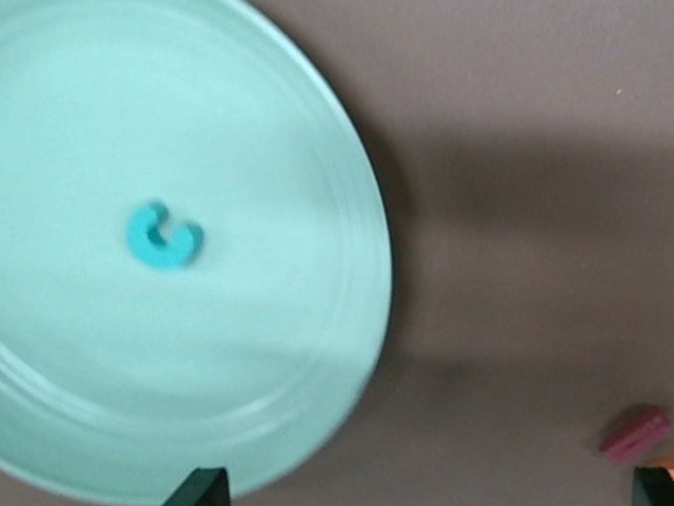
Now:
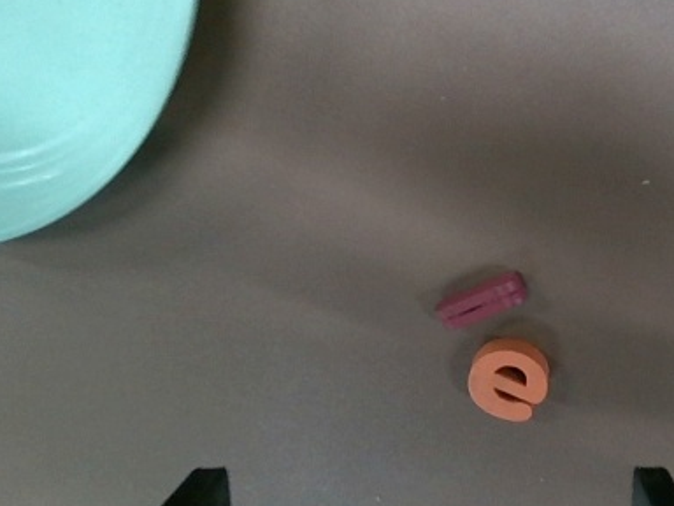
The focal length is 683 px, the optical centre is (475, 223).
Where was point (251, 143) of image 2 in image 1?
[430, 356]
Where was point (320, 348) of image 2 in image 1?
[511, 502]
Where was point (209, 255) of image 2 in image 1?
[409, 449]
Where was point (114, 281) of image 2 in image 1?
[335, 487]
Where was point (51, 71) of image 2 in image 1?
[272, 341]
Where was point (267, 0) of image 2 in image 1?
[425, 252]
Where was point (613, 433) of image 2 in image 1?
out of view
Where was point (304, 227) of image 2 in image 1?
[482, 410]
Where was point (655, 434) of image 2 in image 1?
out of view
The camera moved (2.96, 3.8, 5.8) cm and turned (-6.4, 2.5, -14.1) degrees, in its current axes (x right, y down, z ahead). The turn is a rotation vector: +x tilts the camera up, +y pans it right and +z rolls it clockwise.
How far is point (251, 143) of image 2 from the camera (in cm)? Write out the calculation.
In image 1: (430, 356)
Lens distortion: small
Corrected for the turn = (430, 356) rotated by (6.4, -2.5, 14.1) degrees = (380, 261)
Shift in x = 380 - 251 = 129 px
Pixels from centre = 380 - 475 = -95 px
Depth = (focal length * move right - pixels from centre * move ahead) / shift = (683 * 2.96 - (-95) * 5.8) / 129 = (2021.68 - (-551)) / 129 = 2572.68 / 129 = 19.9 cm
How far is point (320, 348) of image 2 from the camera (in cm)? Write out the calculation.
In image 1: (511, 502)
Lens distortion: small
Corrected for the turn = (511, 502) rotated by (6.4, -2.5, 14.1) degrees = (423, 414)
Shift in x = 423 - 320 = 103 px
Pixels from centre = 423 - 475 = -52 px
Depth = (focal length * move right - pixels from centre * move ahead) / shift = (683 * 2.96 - (-52) * 5.8) / 103 = (2021.68 - (-301.6)) / 103 = 2323.28 / 103 = 22.6 cm
